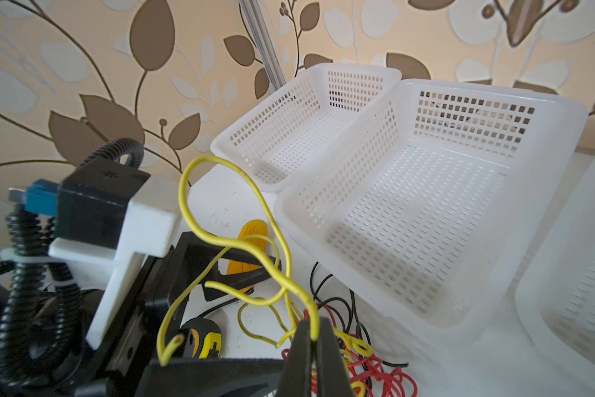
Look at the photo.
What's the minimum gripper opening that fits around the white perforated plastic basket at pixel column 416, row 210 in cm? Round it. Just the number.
26

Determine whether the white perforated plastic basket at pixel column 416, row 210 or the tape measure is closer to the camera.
tape measure

